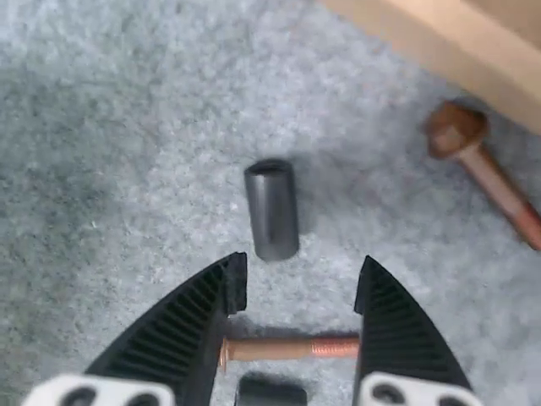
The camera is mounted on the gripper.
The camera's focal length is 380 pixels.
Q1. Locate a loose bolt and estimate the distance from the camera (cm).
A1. x=486, y=173, 13.4 centimetres

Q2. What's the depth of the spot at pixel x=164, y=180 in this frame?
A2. 14.6 centimetres

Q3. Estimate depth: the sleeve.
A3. 13.4 centimetres

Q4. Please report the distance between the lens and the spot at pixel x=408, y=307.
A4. 9.9 centimetres

